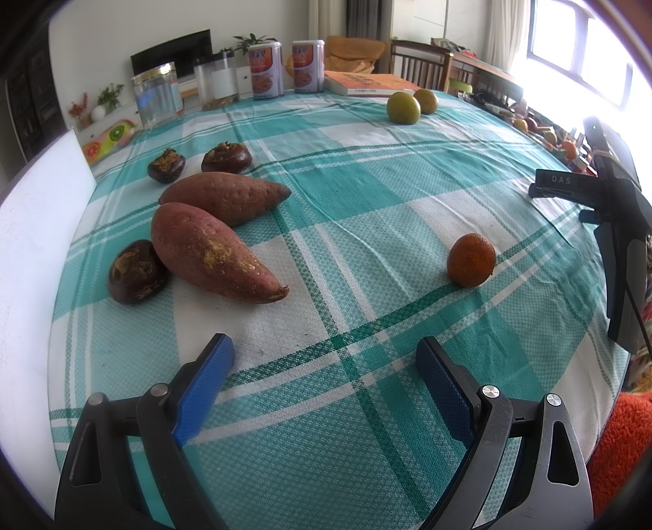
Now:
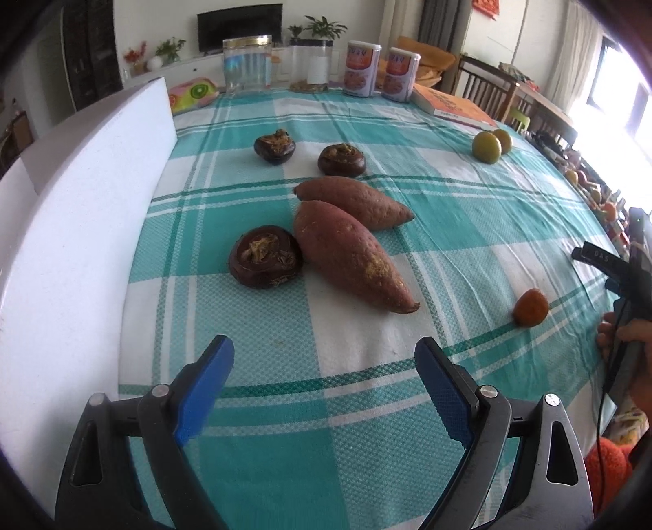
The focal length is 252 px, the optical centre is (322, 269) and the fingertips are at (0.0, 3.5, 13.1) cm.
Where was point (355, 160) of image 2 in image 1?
[233, 155]
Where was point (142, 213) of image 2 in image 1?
[61, 258]
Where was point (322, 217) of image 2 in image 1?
[163, 217]
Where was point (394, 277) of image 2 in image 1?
[240, 260]
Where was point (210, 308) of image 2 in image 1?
[100, 330]
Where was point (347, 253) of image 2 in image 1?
[182, 246]
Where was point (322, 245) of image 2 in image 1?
[163, 245]
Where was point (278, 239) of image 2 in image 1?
[139, 251]
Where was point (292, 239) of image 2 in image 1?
[151, 248]
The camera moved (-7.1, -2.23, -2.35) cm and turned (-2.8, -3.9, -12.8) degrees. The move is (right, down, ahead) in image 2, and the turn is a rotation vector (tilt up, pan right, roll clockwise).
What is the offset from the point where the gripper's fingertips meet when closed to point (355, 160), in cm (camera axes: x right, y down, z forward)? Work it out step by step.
Same point in image 1: (233, 155)
Lens distortion: too large to triangulate
Depth by eye ≈ 21.9 cm
Right of the camera ≈ 3.1 cm
Down from the camera ≈ -10.2 cm
From the fingertips = (right, down, depth) − fingertips = (3.1, -10.2, 21.9) − (0.0, 3.5, 13.1) = (3.1, -13.7, 8.8) cm
Between the fingers? no
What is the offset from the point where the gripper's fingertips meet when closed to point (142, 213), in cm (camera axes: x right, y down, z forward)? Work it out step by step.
Same point in image 1: (61, 258)
Lens distortion: too large to triangulate
Depth by eye ≈ 18.1 cm
Right of the camera ≈ -16.3 cm
Down from the camera ≈ -5.1 cm
From the fingertips = (right, down, depth) − fingertips = (-16.3, -5.1, 18.1) − (0.0, 3.5, 13.1) = (-16.3, -8.6, 5.0) cm
Between the fingers? no
